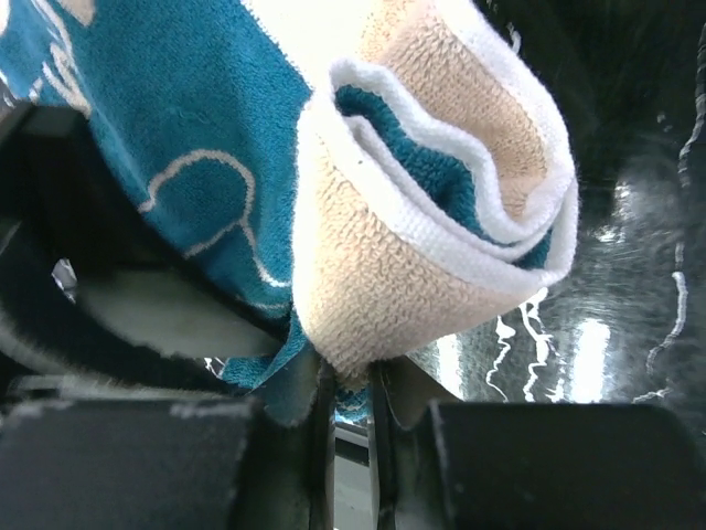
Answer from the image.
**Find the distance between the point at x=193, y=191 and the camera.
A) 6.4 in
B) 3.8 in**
A)

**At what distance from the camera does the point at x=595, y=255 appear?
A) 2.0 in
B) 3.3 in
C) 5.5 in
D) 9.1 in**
C)

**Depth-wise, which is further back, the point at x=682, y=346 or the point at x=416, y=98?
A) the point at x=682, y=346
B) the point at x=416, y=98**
A)

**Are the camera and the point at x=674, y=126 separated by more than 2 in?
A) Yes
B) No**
A)

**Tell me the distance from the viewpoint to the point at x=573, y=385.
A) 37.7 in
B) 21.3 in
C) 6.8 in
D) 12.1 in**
C)

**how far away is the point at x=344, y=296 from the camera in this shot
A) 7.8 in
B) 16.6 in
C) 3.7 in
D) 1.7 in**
C)

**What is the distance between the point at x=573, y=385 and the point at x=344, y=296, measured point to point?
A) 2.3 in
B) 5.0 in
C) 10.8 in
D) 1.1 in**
B)

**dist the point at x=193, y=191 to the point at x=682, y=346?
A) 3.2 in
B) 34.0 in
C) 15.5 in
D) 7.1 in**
D)

